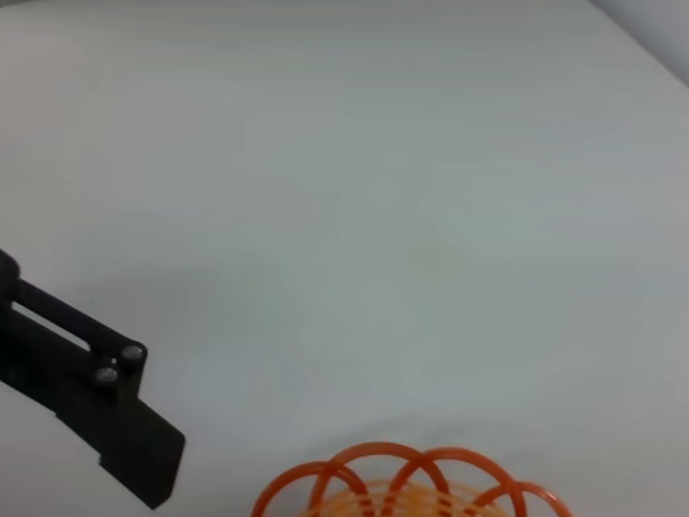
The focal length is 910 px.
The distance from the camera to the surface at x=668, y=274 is 16.2 inches.
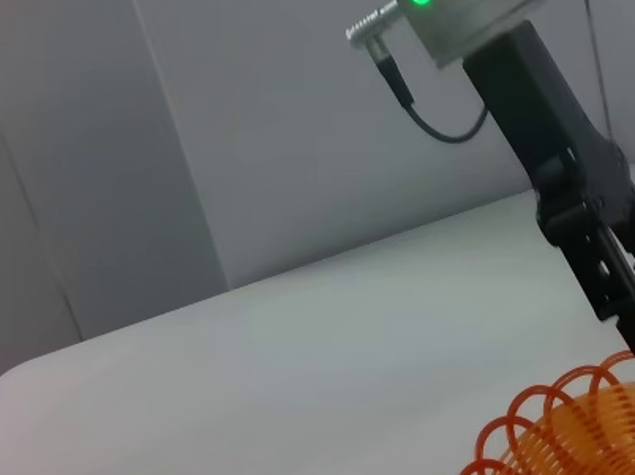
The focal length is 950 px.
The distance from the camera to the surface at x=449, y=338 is 24.7 inches.
